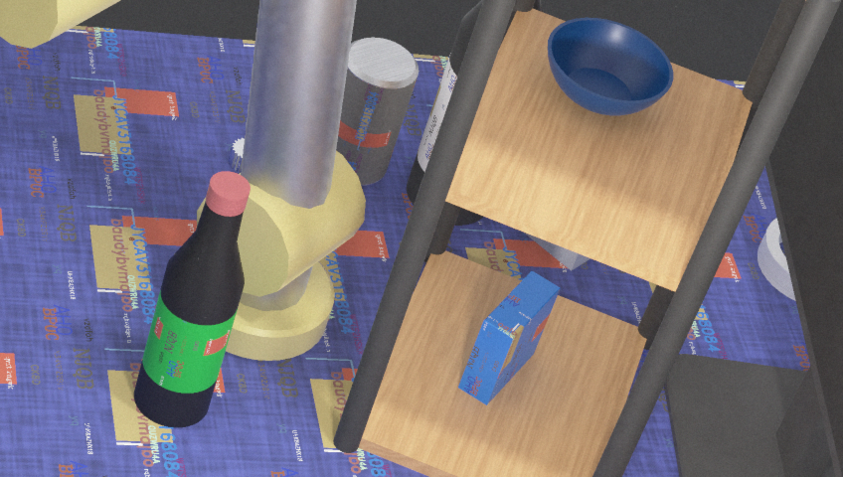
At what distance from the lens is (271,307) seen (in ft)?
6.707

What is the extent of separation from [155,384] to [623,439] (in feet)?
1.185

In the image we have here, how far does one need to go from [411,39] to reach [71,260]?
163.4 centimetres

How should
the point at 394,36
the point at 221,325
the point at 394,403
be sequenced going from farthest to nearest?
the point at 394,36
the point at 394,403
the point at 221,325

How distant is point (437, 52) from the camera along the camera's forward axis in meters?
3.656

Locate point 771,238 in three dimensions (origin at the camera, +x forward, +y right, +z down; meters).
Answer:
(2.295, 0.317, 0.000)

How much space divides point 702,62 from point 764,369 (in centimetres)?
166.7

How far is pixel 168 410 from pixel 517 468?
0.283m

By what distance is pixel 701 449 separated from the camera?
2093mm

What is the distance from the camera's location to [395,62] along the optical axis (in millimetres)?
2181

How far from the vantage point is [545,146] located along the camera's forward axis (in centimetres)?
188.9

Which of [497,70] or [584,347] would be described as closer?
[497,70]

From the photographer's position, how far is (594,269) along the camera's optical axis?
223.9cm

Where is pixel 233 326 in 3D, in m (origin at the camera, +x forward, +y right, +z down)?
(2.027, -0.150, 0.070)

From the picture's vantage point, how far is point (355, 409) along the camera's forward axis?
1.970m

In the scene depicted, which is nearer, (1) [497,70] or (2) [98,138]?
(1) [497,70]

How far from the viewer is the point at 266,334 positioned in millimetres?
2030
